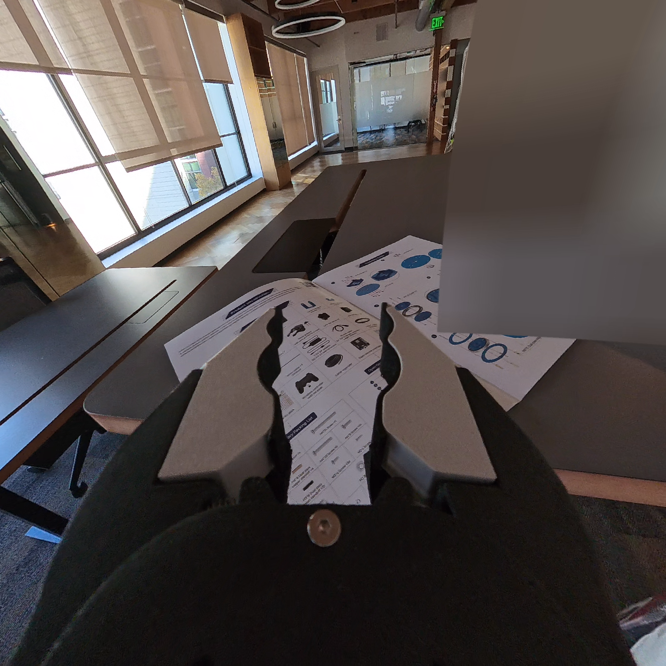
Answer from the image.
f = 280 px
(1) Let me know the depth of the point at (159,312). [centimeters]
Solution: 124.7 centimeters.
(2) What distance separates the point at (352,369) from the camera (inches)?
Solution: 9.7 inches.
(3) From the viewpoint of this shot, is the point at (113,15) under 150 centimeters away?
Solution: No.
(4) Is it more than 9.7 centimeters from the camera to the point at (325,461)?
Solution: Yes.
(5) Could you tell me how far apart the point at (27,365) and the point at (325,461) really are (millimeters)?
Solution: 1411 millimeters.
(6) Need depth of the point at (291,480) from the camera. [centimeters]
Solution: 18.6 centimeters.
